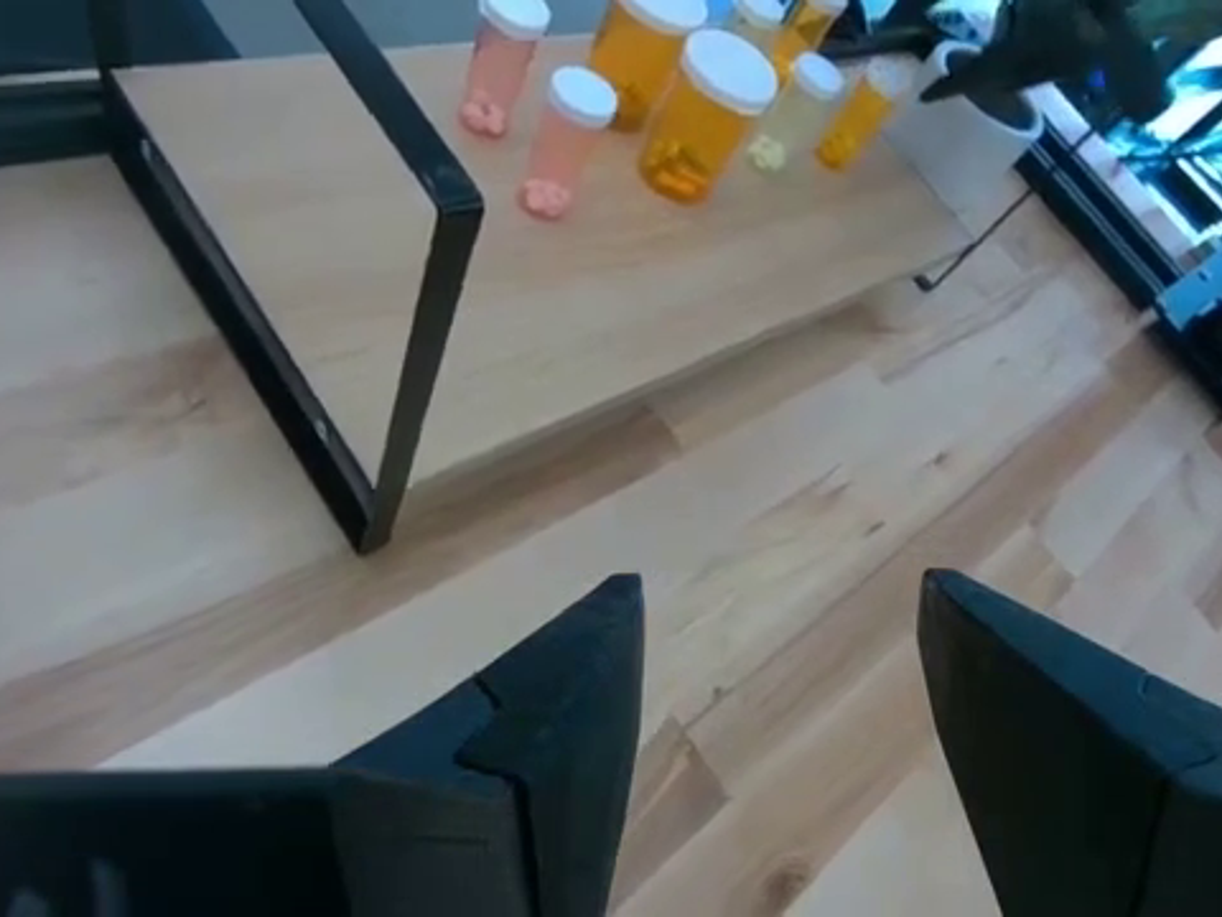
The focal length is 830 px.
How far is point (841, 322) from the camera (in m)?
0.496
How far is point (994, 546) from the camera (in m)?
0.462
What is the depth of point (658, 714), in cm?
32.6
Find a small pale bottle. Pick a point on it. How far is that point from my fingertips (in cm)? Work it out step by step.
Where the fingertips would meet: pixel (782, 611), depth ≈ 11.0 cm
Small pale bottle: pixel (581, 98), depth ≈ 32.0 cm
Ahead = object depth - fingertip depth = 32.0 - 11.0 = 21.0 cm
Right of the fingertips ≈ -5.8 cm
Down from the fingertips ≈ -16.3 cm
Total distance = √(ahead² + right² + down²) = √(21.0² + (-5.8)² + (-16.3)²) = 27.2 cm
